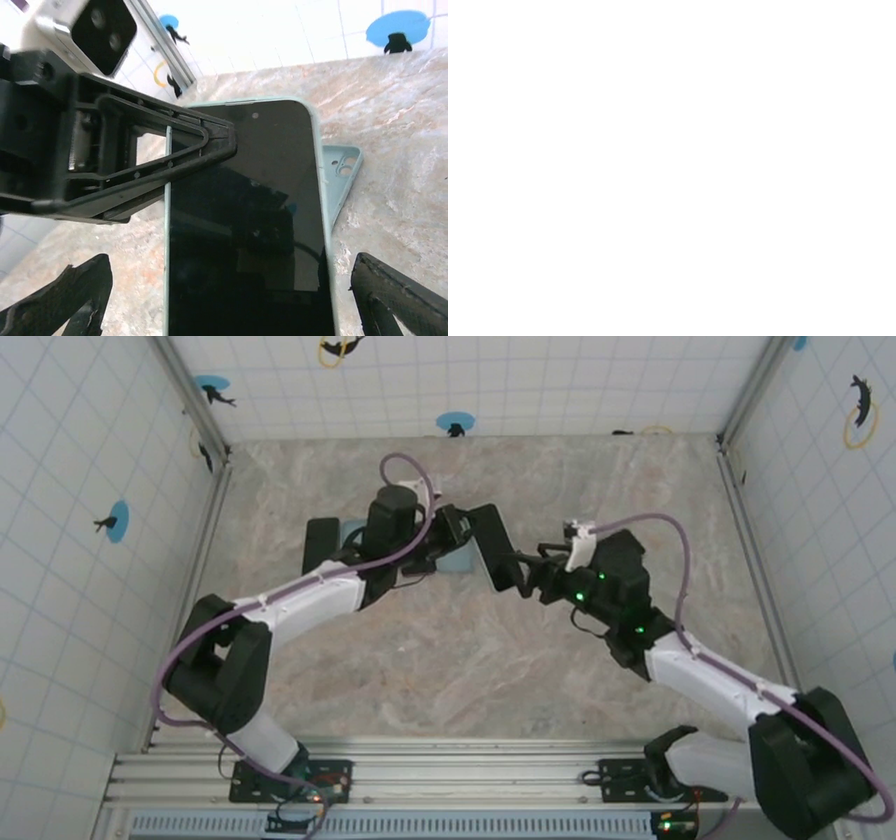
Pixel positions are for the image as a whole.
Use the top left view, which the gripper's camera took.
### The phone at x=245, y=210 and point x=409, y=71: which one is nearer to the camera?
The phone at x=245, y=210

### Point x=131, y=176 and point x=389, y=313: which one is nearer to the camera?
Point x=389, y=313

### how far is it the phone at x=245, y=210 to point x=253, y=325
0.046 meters

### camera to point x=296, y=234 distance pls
0.117 meters

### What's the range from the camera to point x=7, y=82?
0.101 meters

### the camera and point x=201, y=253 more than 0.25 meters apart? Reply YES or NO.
NO

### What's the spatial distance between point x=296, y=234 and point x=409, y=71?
0.406 meters

